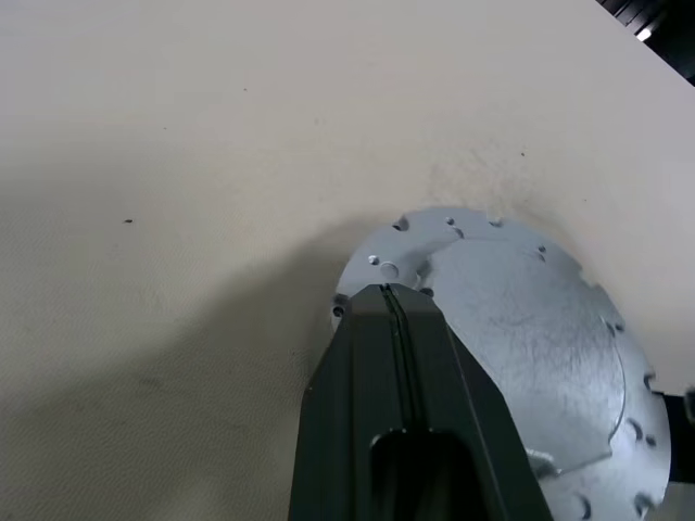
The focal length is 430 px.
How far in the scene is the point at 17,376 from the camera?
0.093 m

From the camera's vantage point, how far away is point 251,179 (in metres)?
0.142

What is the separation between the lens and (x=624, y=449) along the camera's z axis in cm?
9.8

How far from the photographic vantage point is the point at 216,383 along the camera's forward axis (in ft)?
0.354

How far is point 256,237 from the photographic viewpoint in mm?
133

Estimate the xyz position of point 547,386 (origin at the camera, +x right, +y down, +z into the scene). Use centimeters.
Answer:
(4.6, 2.9, 9.9)

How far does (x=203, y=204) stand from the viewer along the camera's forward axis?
130 mm

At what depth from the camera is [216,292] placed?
120 mm

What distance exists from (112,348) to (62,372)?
1.1 centimetres

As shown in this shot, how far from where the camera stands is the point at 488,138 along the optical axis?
0.686 ft

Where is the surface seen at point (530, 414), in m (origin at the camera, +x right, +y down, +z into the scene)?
(0.041, 0.034, 0.095)

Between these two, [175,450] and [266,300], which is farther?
[266,300]

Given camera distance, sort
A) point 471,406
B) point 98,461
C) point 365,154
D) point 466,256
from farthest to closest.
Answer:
point 365,154, point 466,256, point 98,461, point 471,406

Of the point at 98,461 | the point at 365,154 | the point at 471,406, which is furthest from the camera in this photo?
the point at 365,154

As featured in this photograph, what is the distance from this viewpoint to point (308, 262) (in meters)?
0.137

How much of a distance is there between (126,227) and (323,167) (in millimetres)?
70

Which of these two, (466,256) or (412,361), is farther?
(466,256)

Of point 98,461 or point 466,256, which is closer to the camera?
point 98,461

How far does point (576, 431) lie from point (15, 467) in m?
0.120

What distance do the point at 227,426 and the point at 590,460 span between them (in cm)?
8.4

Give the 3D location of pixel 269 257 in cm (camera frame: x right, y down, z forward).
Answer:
(-2.4, -0.1, 13.2)

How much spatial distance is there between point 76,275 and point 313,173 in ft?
0.267
